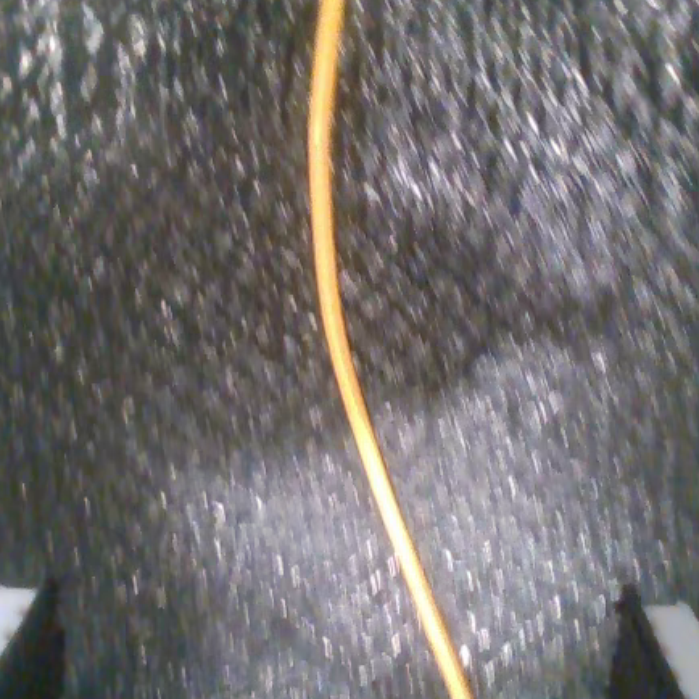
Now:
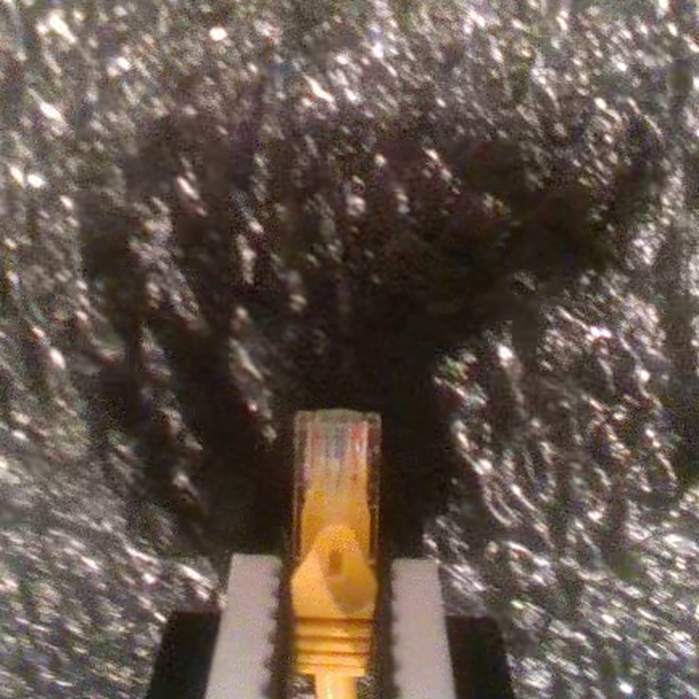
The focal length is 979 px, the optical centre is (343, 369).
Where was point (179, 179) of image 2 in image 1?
out of view
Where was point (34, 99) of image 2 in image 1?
out of view
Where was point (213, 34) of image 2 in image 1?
out of view
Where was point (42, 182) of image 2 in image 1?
out of view
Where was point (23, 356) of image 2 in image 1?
out of view
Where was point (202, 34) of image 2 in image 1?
out of view
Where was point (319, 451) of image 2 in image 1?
out of view
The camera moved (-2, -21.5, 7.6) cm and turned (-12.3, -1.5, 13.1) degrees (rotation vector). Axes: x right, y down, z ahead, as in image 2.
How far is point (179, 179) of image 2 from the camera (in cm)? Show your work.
Same point in image 1: out of view, so can't triangulate
Depth by eye: about 12.0 cm
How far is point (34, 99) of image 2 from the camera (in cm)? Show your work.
Same point in image 1: out of view, so can't triangulate
Depth by eye: about 11.6 cm
